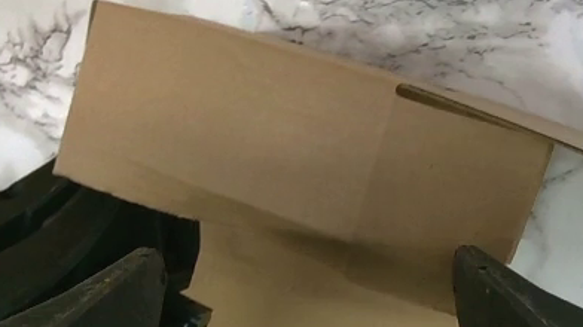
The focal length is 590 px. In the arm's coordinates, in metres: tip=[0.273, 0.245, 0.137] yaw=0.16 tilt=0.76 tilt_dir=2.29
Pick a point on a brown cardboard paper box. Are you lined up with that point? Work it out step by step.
Brown cardboard paper box: at (336, 180)
Going straight down, the gripper lands at: (332, 243)
Error right in the image ~ 0.001 m
Error up in the image ~ 0.017 m
Image right, in the arm's axes = (cos(yaw), sin(yaw)) = (cos(0.16), sin(0.16)) = (0.987, 0.159)
Image up, in the arm's axes = (-sin(yaw), cos(yaw)) = (-0.159, 0.987)
Move = error right * image right + error up * image up = 0.001 * (0.987, 0.159) + 0.017 * (-0.159, 0.987) = (-0.002, 0.017) m
New position = tip + move = (0.273, 0.245) + (-0.002, 0.017) = (0.271, 0.262) m
Distance to move = sqrt((-0.002)**2 + 0.017**2) = 0.017 m
Lined up (within 0.02 m)? 0.017 < 0.02, so yes
